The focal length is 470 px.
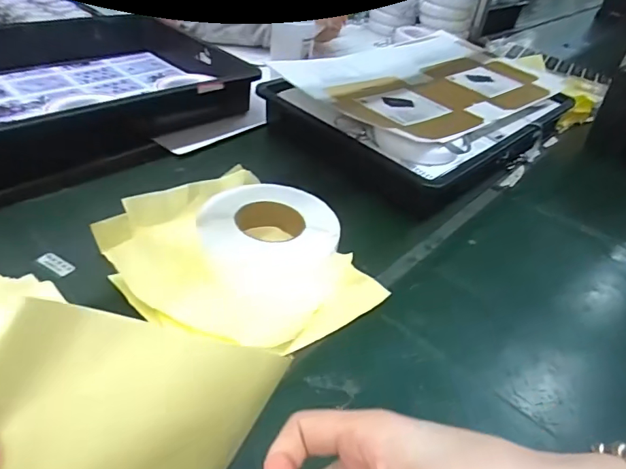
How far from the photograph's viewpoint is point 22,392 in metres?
0.15

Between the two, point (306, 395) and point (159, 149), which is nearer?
point (306, 395)

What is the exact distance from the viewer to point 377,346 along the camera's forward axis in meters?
0.47

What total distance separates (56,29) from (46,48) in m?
0.04

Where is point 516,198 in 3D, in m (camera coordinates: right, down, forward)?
(0.326, -0.057, 0.728)

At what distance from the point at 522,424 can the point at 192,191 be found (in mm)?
459

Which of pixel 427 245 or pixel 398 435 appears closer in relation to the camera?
pixel 398 435

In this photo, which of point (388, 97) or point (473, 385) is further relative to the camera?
point (388, 97)

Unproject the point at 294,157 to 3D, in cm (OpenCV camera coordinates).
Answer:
(-2.8, -12.4, 75.6)

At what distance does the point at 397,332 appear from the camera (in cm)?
48.6

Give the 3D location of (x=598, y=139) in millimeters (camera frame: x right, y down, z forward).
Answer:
(568, -189, 892)

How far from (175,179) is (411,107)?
36.8cm

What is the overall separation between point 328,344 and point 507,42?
1112mm

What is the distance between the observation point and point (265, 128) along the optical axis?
81.0 cm

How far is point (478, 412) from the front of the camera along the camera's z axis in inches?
16.39

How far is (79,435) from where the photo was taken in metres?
0.18

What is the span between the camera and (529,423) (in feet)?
1.36

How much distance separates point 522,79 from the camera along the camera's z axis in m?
0.89

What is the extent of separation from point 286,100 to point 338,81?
9.1 centimetres

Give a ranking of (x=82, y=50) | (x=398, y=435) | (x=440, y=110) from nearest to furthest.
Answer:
(x=398, y=435) < (x=440, y=110) < (x=82, y=50)

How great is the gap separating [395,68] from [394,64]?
0.89 inches

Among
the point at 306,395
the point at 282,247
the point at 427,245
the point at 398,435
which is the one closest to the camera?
the point at 398,435

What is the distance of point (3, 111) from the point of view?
2.436 ft
